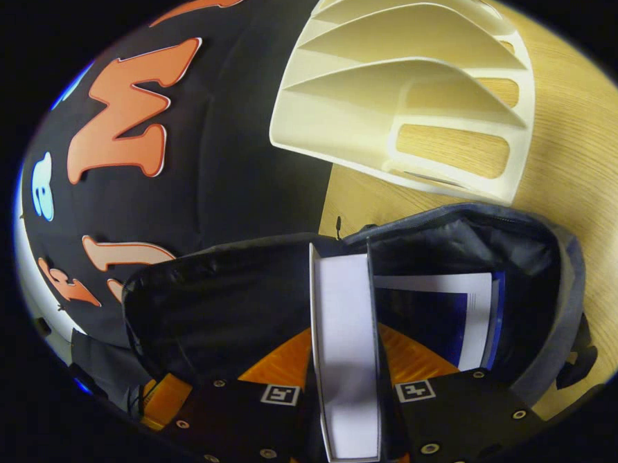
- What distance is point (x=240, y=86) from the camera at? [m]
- Estimated at 0.335 m.
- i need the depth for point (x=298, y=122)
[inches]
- Point (x=298, y=122) sits about 10.0 in away.
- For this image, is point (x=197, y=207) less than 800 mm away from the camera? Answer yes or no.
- Yes
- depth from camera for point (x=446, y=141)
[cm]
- That's 19.4 cm.
